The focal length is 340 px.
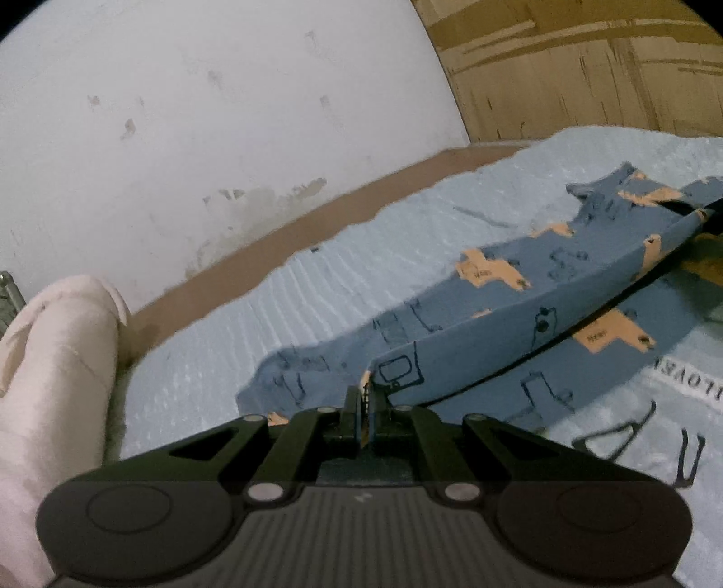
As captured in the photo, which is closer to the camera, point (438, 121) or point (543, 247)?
point (543, 247)

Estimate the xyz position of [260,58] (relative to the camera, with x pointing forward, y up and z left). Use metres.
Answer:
(0.999, 1.014, 0.412)

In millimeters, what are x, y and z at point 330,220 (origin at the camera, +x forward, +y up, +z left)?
(984, 279, 101)

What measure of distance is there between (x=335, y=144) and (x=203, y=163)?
54.0cm

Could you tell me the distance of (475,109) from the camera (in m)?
1.222

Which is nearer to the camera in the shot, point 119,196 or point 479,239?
point 479,239

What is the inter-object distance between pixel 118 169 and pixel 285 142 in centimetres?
70.4

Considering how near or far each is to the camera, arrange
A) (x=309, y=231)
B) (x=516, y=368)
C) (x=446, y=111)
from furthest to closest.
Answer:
(x=446, y=111) → (x=309, y=231) → (x=516, y=368)

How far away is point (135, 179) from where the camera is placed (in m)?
1.015

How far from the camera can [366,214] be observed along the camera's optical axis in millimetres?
877

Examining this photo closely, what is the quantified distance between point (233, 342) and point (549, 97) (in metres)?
1.205

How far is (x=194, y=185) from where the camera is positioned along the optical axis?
1.118 metres

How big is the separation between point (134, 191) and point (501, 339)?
139.8 centimetres

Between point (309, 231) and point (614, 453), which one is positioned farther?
point (309, 231)

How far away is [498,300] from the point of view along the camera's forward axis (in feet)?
0.787

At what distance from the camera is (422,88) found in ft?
4.088

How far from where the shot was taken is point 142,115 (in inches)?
36.44

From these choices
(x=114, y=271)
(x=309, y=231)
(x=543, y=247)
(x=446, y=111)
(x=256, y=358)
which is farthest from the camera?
(x=446, y=111)

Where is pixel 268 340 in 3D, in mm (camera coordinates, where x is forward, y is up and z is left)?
(363, -32, 108)

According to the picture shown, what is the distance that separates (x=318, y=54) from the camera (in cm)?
106.3

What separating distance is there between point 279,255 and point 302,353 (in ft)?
2.167

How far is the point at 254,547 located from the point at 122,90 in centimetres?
155.2

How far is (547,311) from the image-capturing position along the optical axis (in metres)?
0.168
